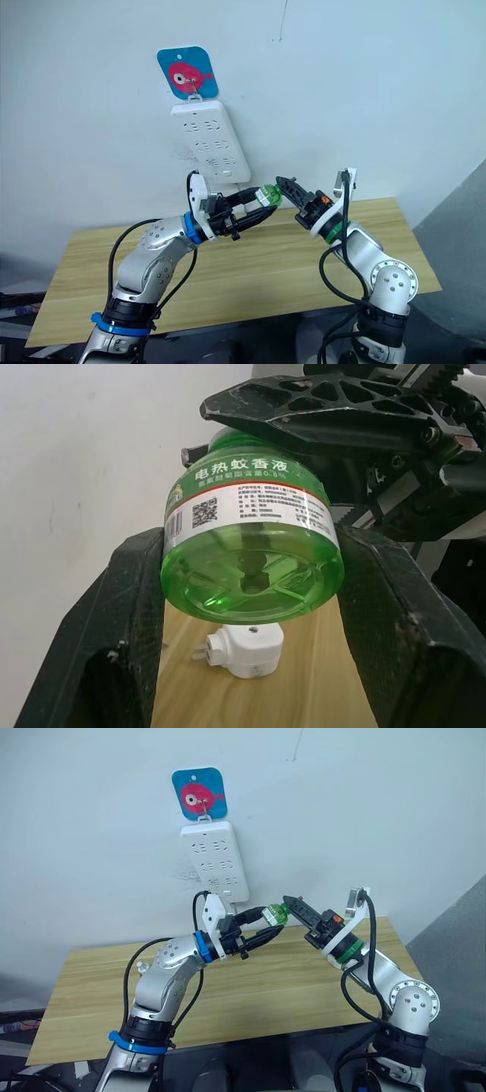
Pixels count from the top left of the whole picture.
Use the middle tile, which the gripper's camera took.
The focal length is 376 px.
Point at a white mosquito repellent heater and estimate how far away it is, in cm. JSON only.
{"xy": [243, 650], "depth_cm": 35.0}
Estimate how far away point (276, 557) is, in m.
0.08
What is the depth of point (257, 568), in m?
0.08
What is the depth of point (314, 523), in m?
0.08
